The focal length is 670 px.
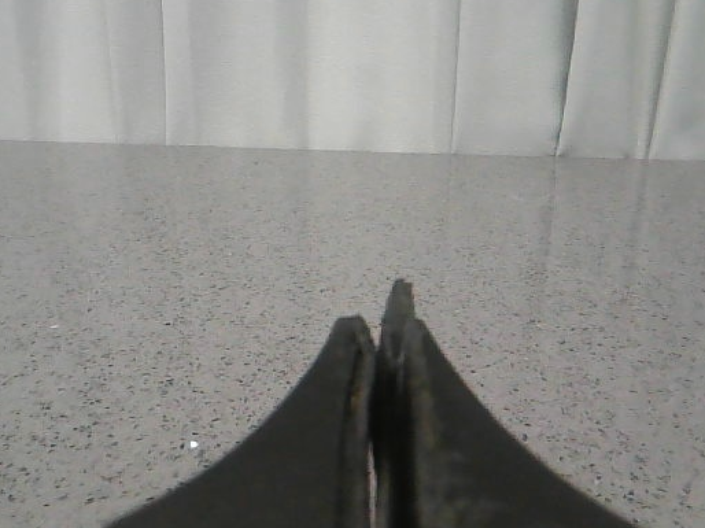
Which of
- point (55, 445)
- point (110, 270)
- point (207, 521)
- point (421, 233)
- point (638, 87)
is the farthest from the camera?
point (638, 87)

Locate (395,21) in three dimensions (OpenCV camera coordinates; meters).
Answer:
(0.045, -0.255, 0.691)

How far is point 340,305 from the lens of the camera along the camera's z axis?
0.389 m

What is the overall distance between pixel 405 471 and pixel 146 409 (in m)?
0.231

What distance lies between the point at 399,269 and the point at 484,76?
0.356 meters

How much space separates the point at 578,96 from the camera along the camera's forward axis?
0.705m

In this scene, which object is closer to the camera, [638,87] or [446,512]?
[446,512]

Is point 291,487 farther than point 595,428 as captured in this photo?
No

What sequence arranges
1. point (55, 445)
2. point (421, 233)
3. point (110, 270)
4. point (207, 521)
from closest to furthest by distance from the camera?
point (207, 521), point (55, 445), point (110, 270), point (421, 233)

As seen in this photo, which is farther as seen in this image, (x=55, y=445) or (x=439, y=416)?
(x=55, y=445)

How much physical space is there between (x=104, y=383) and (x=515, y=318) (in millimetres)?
210

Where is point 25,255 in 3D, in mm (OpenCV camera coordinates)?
(-214, -6, 456)

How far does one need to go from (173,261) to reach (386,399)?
358 millimetres

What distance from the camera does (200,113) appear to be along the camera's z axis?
0.746 meters

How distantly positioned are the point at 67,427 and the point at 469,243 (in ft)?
0.954

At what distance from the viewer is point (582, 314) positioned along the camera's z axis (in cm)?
37.8

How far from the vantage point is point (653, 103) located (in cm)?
70.9

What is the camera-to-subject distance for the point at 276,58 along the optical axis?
716 millimetres

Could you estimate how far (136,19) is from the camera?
27.84 inches

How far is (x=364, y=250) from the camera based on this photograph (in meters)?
0.469

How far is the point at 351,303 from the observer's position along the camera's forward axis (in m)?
0.389

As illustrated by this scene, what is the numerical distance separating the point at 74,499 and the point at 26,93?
623 millimetres

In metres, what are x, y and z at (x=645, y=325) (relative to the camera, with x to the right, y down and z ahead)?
(0.160, 0.034, 0.366)
